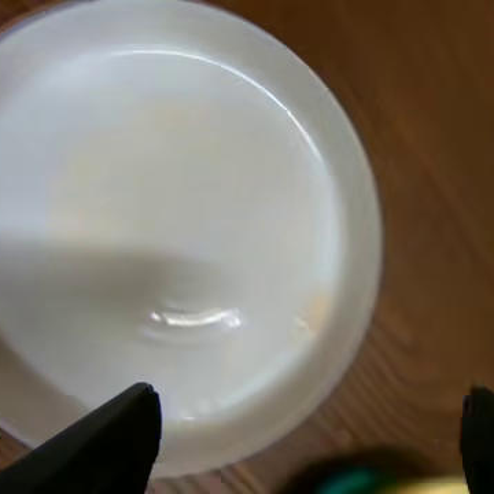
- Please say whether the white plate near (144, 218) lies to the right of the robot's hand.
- No
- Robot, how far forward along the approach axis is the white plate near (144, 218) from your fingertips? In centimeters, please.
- About 10.5 cm, forward only.
